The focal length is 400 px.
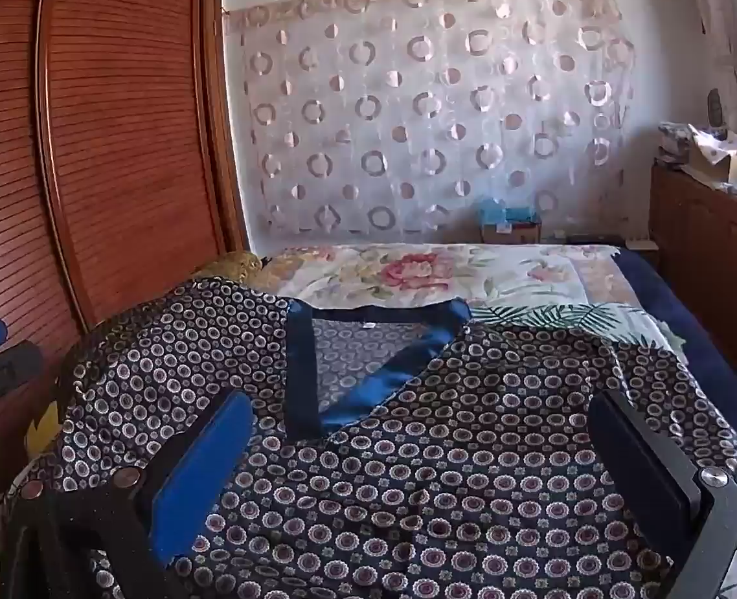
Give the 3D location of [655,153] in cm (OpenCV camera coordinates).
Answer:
(157.4, -81.6, 176.9)

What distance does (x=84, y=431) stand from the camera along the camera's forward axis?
1.146 ft

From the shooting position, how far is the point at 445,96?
78.58 inches

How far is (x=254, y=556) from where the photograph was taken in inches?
9.73

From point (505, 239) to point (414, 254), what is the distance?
0.705m

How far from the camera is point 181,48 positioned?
3.739 feet

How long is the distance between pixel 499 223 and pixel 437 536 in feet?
6.367

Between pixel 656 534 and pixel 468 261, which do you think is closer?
pixel 656 534

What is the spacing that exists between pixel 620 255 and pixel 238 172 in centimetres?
223.7

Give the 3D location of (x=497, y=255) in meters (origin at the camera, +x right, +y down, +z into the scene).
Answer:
(0.460, -0.157, 1.414)

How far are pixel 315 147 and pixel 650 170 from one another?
6.400 feet

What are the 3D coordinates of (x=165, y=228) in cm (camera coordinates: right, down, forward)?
(-67.7, -22.5, 122.8)

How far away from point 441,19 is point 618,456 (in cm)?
234.6

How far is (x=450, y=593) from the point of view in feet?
0.663

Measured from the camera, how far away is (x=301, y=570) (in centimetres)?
23.6

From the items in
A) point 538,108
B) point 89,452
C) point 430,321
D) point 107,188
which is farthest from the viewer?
point 538,108

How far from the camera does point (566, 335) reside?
0.435m

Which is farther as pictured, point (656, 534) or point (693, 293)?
point (693, 293)

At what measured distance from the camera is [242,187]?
2523 mm

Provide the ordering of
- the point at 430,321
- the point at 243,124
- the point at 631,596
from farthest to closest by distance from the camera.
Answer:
the point at 243,124 → the point at 430,321 → the point at 631,596

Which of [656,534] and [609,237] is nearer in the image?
[656,534]

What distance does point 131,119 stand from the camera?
3.295 ft

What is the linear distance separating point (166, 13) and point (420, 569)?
1559 millimetres
